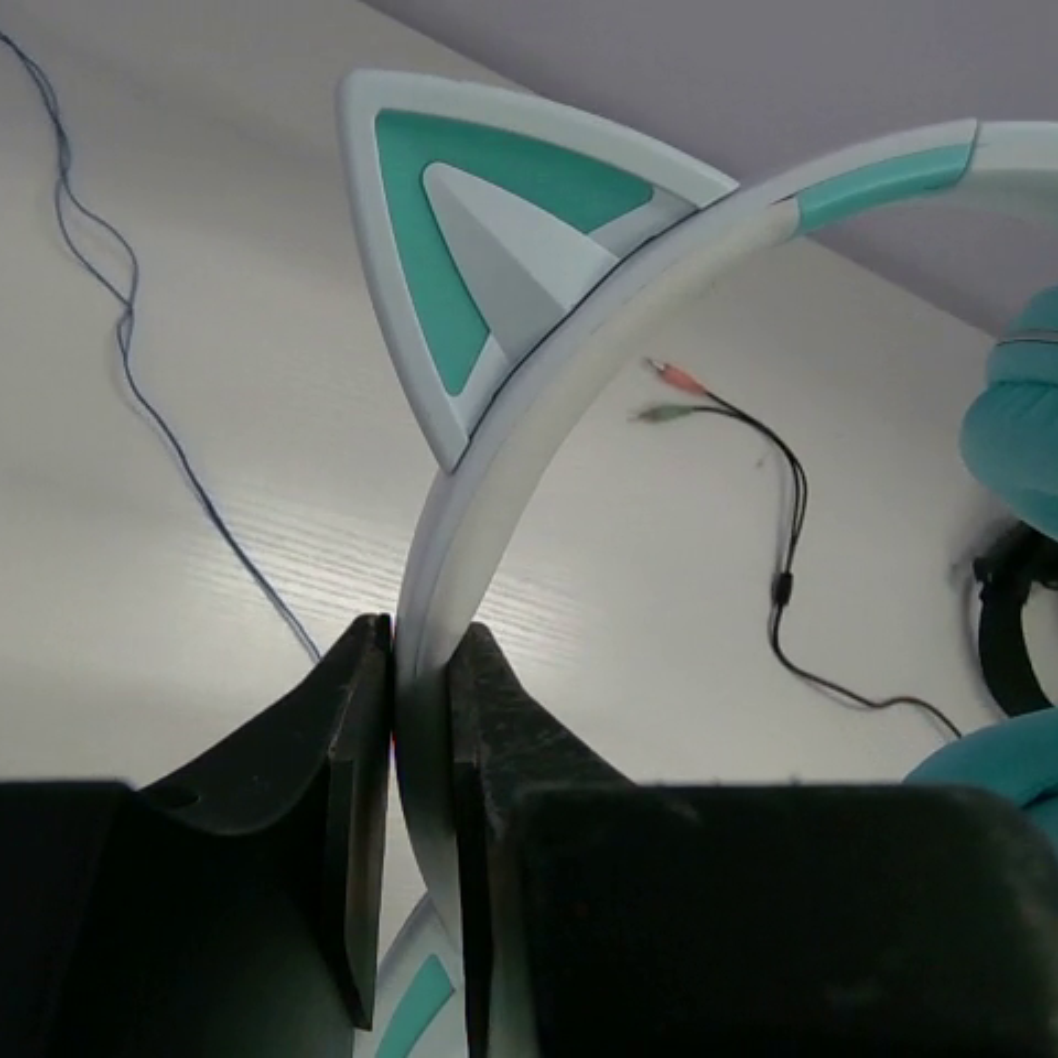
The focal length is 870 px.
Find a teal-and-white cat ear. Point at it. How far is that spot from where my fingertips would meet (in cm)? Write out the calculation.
Where the fingertips would meet: pixel (422, 635), depth ≈ 14.9 cm
Teal-and-white cat ear: pixel (501, 199), depth ≈ 11.2 cm
Forward = object depth − fingertip depth = 11.2 − 14.9 = -3.7 cm
Right of the fingertips ≈ 1.2 cm
Down from the fingertips ≈ -6.1 cm
Distance = √(forward² + right² + down²) = √((-3.7)² + 1.2² + (-6.1)²) = 7.2 cm
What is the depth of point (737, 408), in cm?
56.1
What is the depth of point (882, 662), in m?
0.576
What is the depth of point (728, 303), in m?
0.578
